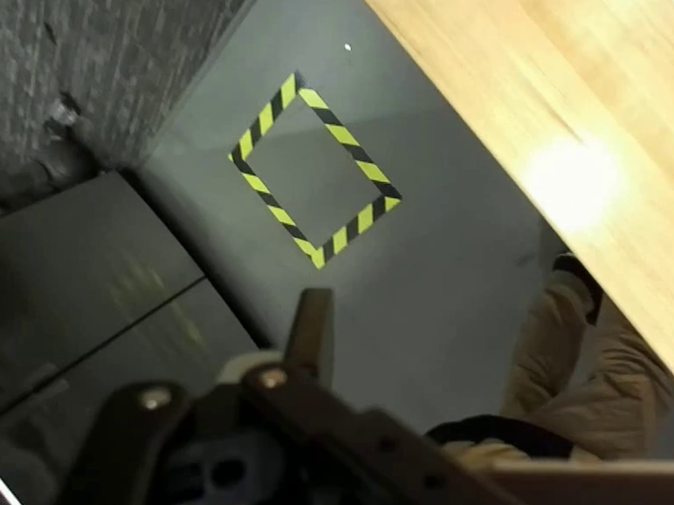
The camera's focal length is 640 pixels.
From where the picture was taken, point x=245, y=480 is about 115 millimetres away.
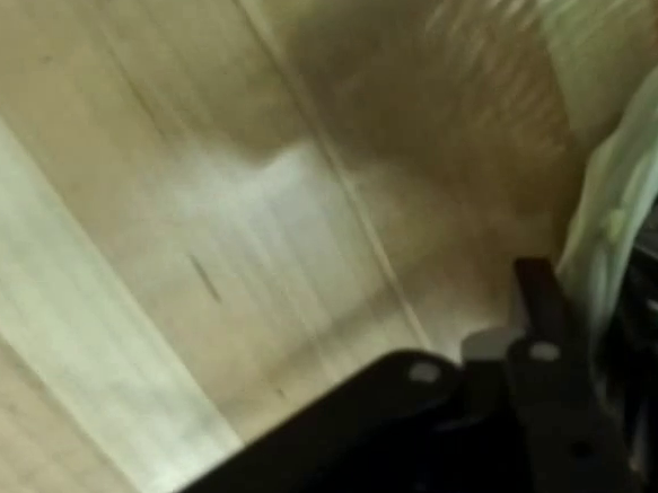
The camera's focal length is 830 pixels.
From where the picture was taken, point x=157, y=107 is about 167 millimetres away.
